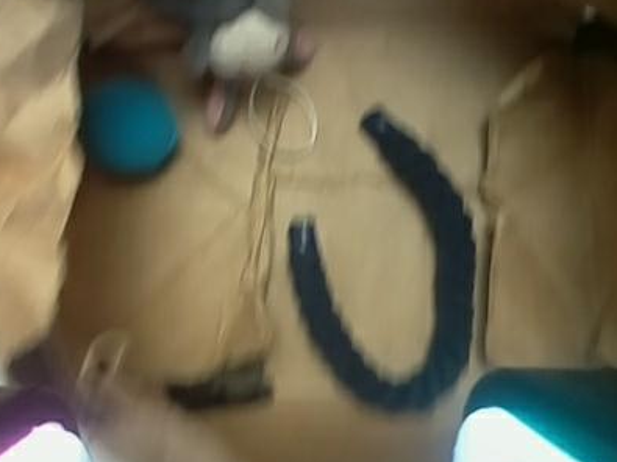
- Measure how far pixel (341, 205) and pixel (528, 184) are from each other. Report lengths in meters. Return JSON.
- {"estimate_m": 0.089}
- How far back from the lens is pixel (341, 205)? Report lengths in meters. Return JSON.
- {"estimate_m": 0.249}
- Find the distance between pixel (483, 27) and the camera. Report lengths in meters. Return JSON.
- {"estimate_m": 0.253}
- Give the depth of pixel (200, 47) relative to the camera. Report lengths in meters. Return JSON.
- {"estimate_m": 0.202}
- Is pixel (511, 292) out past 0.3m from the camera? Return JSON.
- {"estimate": false}
